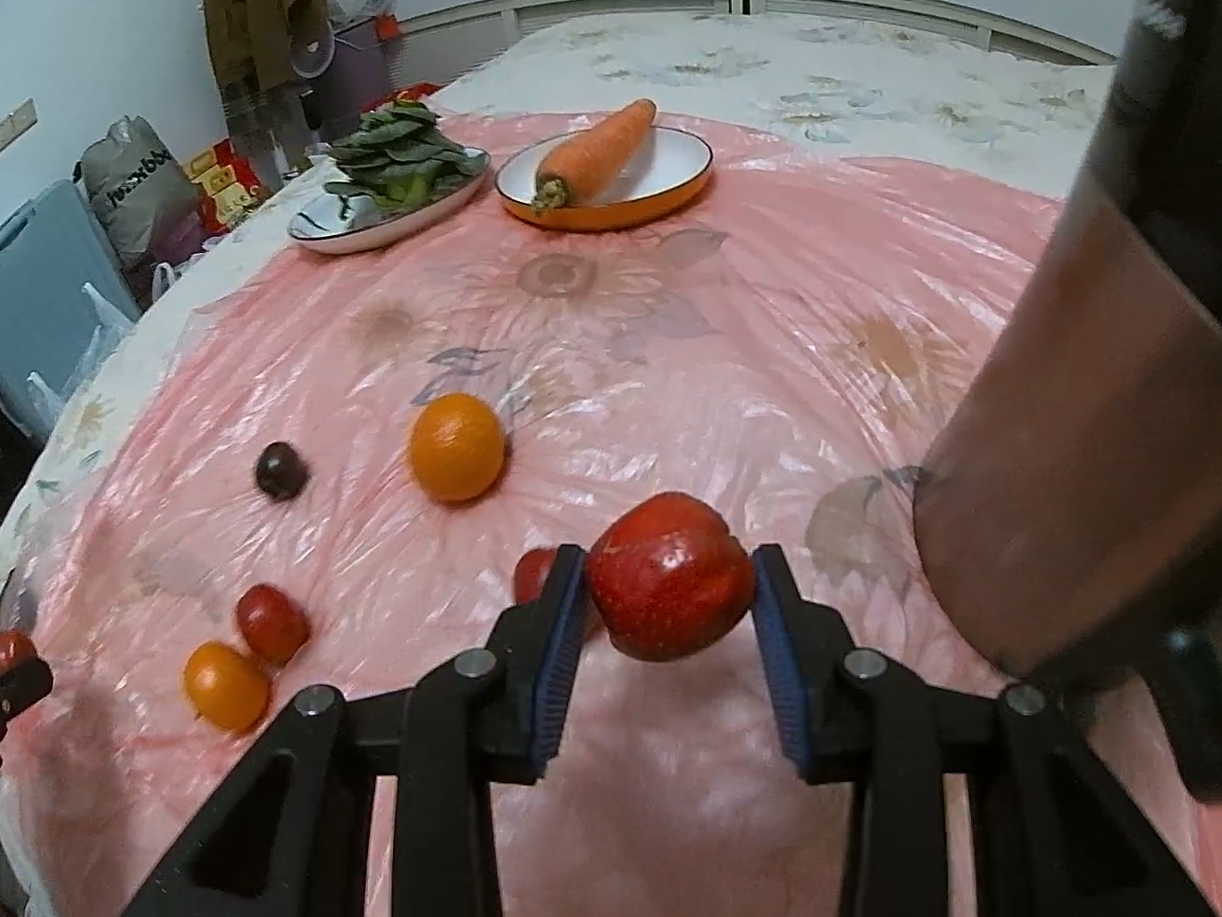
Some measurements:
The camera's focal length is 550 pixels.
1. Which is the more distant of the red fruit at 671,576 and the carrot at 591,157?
carrot
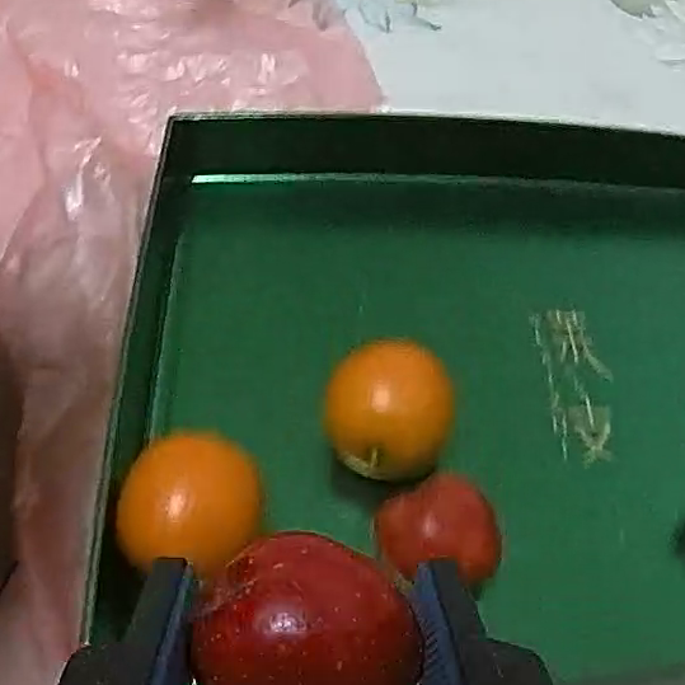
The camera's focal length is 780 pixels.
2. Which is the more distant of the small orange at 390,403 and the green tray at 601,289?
green tray
